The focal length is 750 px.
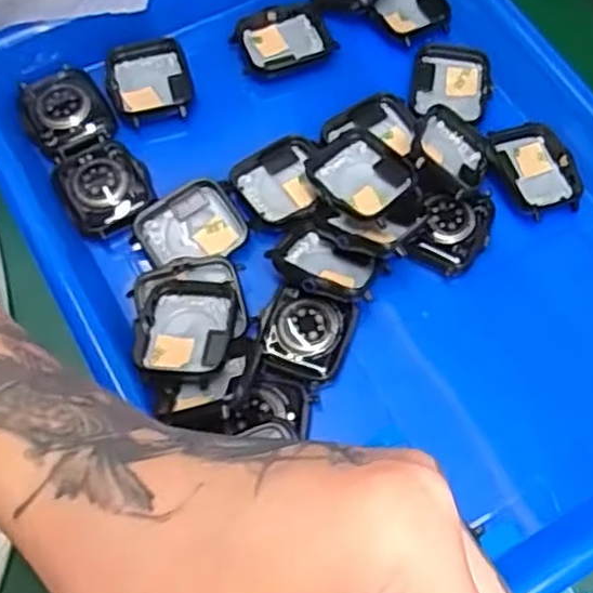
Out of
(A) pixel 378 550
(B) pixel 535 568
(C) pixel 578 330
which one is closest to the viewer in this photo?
(A) pixel 378 550

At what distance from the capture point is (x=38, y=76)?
37.6 cm

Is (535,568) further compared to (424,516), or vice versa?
(535,568)

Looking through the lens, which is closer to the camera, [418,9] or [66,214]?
[66,214]

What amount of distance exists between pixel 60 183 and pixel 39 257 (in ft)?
0.119

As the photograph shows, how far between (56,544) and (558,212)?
261mm

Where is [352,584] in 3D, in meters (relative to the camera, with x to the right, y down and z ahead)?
(0.010, 0.054, 0.138)

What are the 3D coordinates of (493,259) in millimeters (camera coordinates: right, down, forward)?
(89, -17, 334)

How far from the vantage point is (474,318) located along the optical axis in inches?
12.91

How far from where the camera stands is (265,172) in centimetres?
35.4

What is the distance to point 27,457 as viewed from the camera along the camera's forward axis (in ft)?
0.564

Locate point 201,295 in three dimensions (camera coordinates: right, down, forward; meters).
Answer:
(-0.039, 0.000, 0.320)

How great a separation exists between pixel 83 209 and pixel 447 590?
256 mm

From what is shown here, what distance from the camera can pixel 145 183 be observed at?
0.353 m

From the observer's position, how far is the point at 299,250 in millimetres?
329

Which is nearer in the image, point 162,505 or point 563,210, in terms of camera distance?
point 162,505

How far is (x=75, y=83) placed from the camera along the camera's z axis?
37.3cm

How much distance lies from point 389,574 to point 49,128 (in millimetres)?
290

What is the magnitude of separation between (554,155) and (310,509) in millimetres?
264

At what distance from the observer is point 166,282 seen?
1.047ft

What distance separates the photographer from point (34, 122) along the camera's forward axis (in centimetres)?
36.5

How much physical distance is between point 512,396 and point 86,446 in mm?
201

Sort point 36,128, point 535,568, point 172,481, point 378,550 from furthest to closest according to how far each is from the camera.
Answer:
point 36,128 > point 535,568 > point 172,481 > point 378,550
